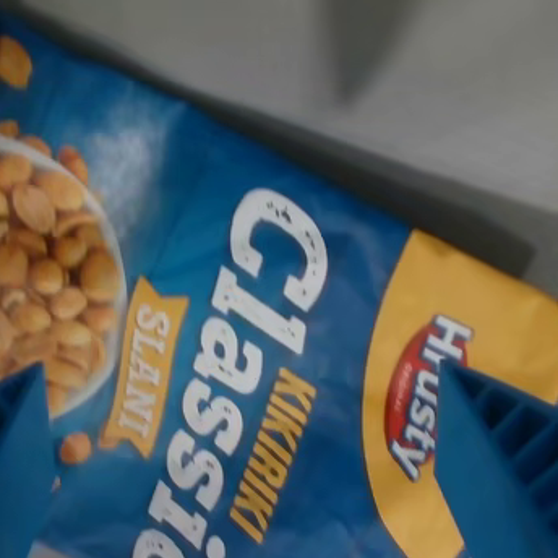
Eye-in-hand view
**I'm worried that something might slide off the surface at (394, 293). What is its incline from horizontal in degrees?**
approximately 11°

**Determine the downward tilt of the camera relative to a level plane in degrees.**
approximately 73°

